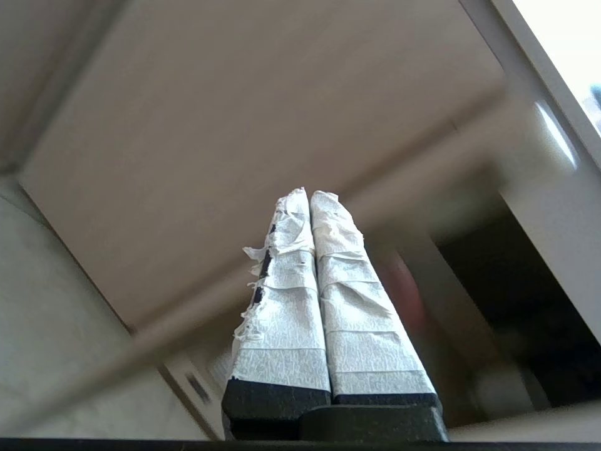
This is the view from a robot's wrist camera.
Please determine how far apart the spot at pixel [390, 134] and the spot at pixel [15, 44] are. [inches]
21.0 inches.
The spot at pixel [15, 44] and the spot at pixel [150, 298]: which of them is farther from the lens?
The spot at pixel [150, 298].
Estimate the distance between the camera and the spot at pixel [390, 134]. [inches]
19.7 inches.
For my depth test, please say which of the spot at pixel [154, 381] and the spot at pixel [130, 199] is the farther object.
The spot at pixel [154, 381].
